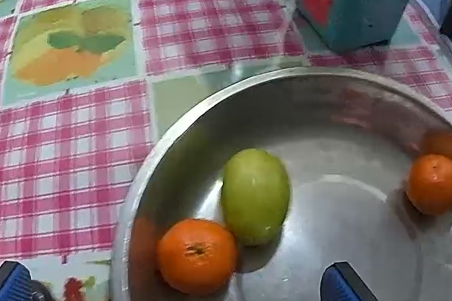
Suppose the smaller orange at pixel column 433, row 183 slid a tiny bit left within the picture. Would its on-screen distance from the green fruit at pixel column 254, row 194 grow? no
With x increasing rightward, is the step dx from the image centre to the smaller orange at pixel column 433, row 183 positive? yes
